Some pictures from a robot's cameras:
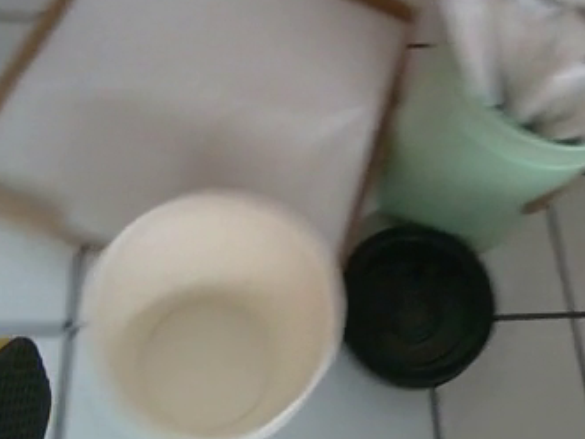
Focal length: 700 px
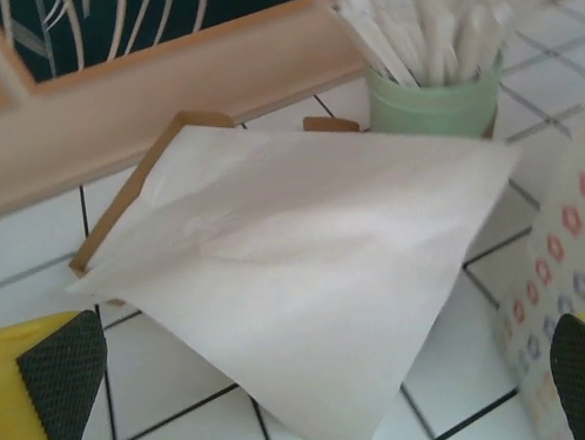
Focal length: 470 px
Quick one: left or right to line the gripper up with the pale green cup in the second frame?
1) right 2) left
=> 1
